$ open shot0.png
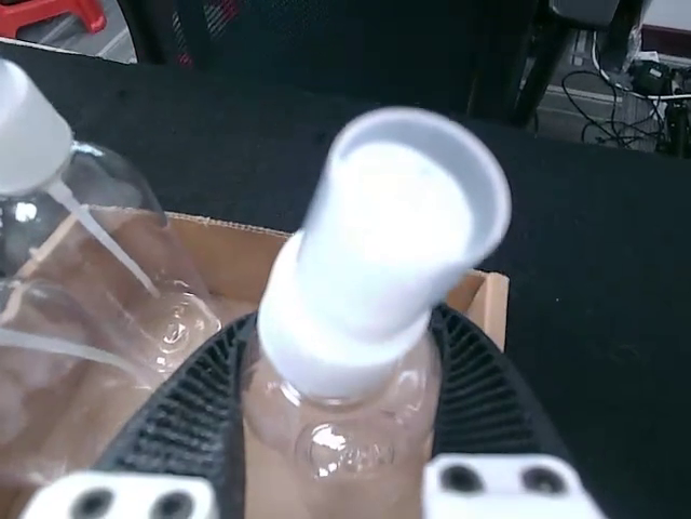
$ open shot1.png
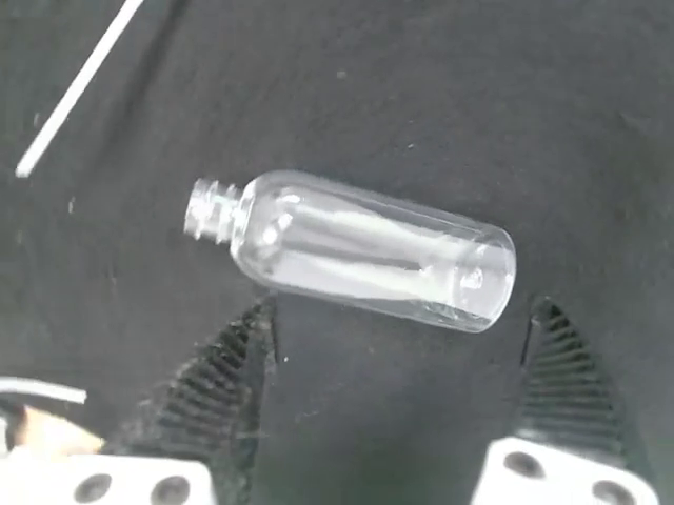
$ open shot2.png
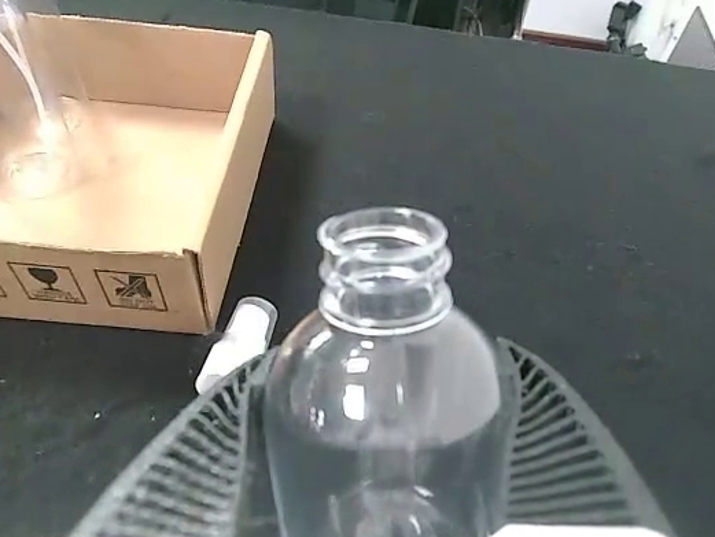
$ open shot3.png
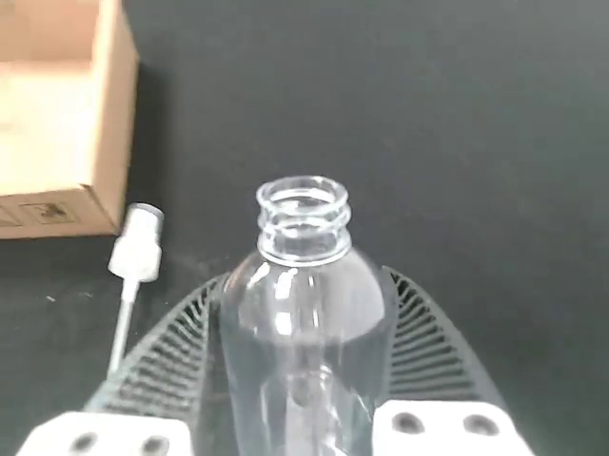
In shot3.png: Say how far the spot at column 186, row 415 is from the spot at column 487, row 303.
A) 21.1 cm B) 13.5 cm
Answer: A)
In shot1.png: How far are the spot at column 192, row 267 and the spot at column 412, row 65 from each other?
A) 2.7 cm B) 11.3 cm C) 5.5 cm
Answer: B)
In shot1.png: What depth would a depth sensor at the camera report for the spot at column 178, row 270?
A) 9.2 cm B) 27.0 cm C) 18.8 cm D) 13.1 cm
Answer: C)
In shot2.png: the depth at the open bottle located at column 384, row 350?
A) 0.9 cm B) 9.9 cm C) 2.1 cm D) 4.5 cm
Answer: B)
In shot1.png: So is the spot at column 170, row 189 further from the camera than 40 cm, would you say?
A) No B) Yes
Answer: A)
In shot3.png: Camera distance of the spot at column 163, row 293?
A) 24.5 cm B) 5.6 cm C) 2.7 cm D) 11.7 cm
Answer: A)
